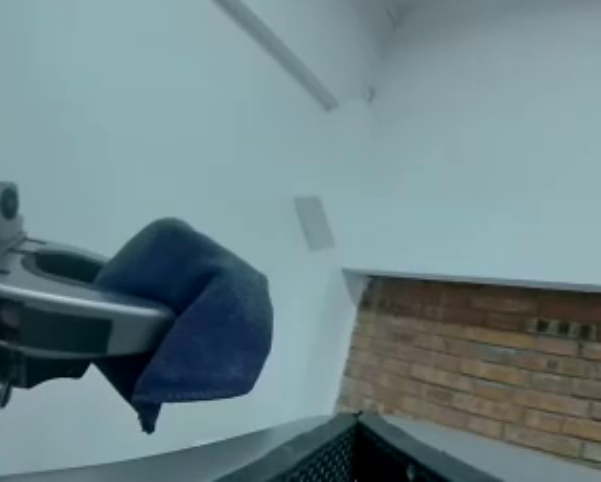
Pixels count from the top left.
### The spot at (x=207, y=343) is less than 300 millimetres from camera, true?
Yes

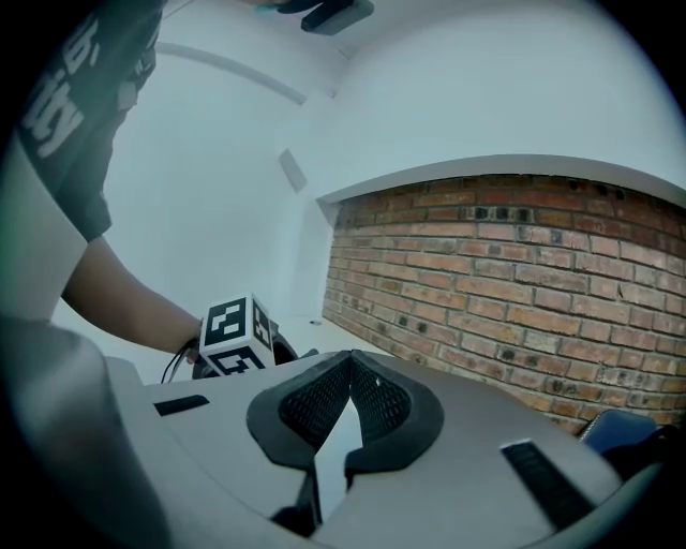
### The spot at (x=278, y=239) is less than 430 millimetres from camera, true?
No

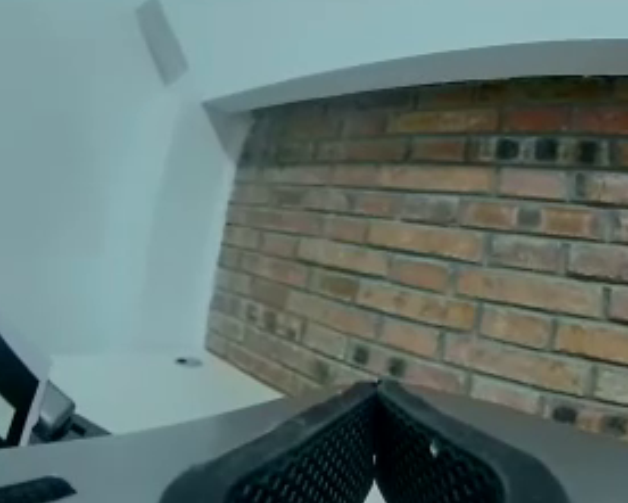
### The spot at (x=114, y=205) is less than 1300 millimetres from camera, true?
Yes

